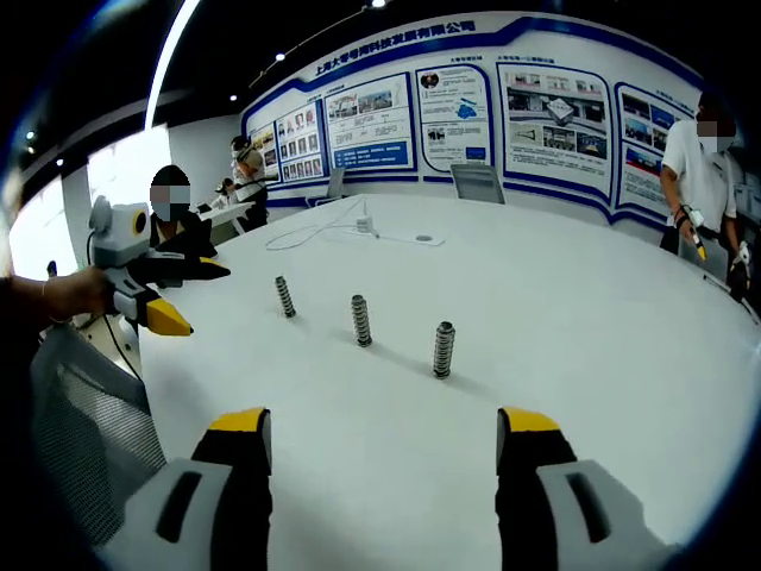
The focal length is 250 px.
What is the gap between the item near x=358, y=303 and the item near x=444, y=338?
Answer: 3 inches
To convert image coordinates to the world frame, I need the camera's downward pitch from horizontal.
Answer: 28 degrees
